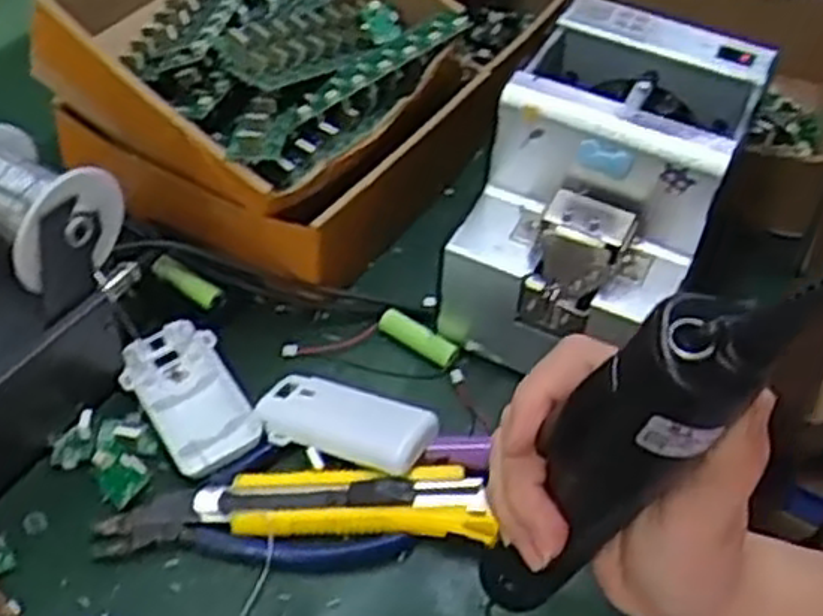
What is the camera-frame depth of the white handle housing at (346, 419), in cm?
50.8
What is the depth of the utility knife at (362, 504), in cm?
48.3
